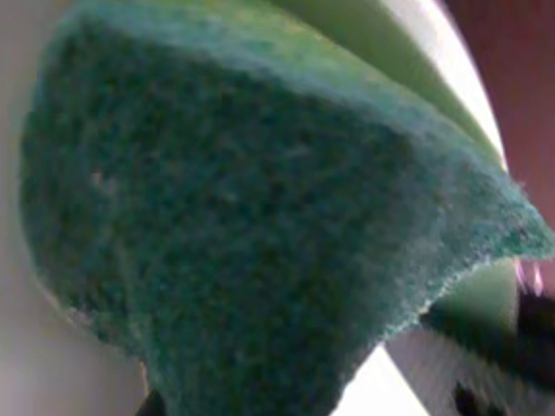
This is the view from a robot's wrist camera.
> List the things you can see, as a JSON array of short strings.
["dark green scouring sponge", "pale green curved shape with a bright edge", "blurry grey surface", "dark reddish-brown background", "dark blurry shapes at the lower right"]
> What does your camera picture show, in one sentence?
It shows a close-up of a dark green, fuzzy scouring sponge in front of a pale green curved shape and a blurred background.
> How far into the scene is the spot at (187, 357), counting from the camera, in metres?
About 0.072 m.
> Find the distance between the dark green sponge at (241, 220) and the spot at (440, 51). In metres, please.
My estimate is 0.053 m.
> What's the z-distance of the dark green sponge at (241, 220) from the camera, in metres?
Depth: 0.074 m.
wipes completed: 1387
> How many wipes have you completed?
1387 wipes
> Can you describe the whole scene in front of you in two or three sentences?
A dark green, rough-textured piece that looks like a scouring sponge fills most of my view, seen very close up. Behind it is a pale green curved shape with a bright white edge, with a blurry grey area on the left and a dark reddish-brown area on the upper right. Some dark, out-of-focus shapes sit at the lower right.
